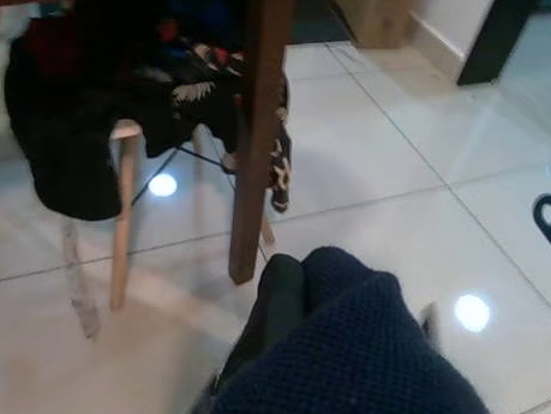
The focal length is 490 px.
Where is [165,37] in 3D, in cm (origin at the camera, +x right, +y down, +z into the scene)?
(-14.7, -22.6, 64.9)

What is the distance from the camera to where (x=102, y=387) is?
2.612 ft

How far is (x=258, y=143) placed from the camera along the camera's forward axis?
69.0cm

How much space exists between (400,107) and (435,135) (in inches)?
5.42

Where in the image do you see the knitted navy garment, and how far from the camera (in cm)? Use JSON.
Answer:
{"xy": [352, 393], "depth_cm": 7.4}

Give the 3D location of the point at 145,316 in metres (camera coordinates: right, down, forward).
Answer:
(-0.237, 0.200, 0.888)

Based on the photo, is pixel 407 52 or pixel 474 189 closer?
pixel 474 189

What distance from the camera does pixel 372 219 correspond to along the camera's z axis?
44.08 inches

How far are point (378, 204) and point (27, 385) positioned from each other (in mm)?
800

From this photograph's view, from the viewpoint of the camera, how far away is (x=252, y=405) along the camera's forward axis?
75mm

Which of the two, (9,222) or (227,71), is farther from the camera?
(9,222)

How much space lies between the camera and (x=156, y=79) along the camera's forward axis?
63.0 centimetres

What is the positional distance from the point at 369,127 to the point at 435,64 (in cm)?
46.3

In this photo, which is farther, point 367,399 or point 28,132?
point 28,132

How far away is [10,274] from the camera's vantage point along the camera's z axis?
2.975 feet

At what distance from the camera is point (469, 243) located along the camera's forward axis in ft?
3.641

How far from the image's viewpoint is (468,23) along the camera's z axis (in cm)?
148.0

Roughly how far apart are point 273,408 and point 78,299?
90.4cm
